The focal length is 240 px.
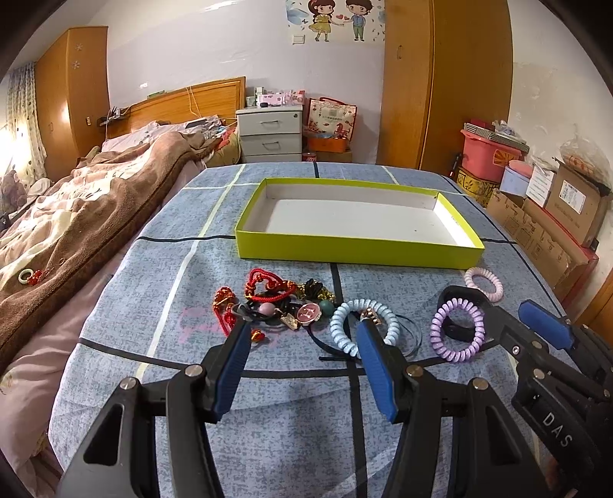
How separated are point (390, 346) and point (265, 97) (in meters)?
1.778

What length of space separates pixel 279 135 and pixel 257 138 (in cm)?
13.4

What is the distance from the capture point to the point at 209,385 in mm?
69

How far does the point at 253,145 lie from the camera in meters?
1.298

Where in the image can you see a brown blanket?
(77,215)

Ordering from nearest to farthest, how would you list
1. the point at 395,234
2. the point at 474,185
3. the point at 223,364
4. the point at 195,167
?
the point at 223,364 → the point at 395,234 → the point at 195,167 → the point at 474,185

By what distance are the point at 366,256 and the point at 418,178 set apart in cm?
33.7

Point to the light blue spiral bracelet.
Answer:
(338, 325)

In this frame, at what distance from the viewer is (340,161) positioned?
1.607 m

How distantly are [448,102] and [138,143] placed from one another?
1.942 meters

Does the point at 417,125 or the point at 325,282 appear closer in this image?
the point at 325,282

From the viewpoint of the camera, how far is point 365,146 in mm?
1706

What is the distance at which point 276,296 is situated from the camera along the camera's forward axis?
191mm

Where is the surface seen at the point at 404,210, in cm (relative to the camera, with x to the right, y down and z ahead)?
(15.3, -8.1, 32.7)

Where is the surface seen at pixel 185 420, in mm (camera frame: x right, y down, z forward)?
(-33, 45, 50)

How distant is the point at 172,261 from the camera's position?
0.756ft

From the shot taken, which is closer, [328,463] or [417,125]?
[328,463]

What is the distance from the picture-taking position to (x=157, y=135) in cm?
122.2

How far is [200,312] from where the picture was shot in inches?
7.40
